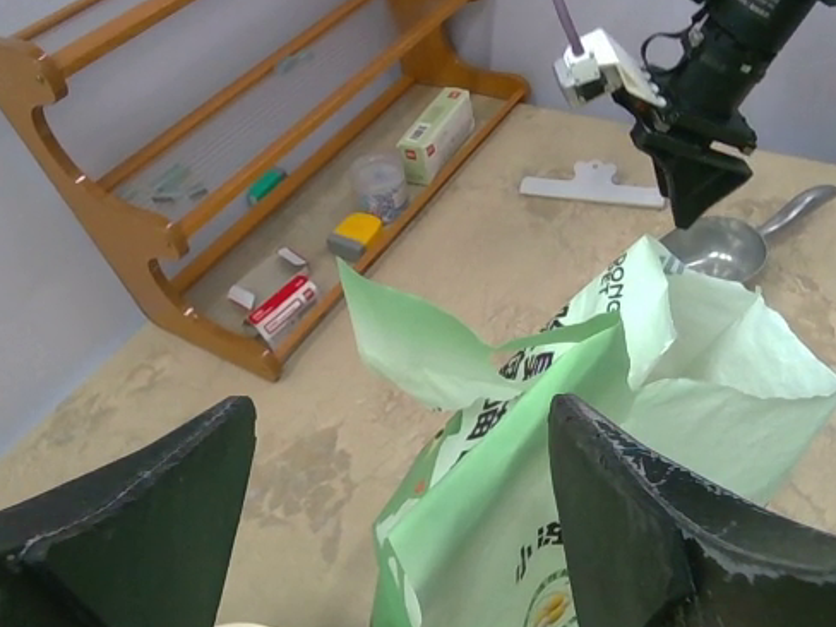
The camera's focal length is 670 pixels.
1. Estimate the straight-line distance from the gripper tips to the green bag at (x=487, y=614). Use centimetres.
approximately 12.2 cm
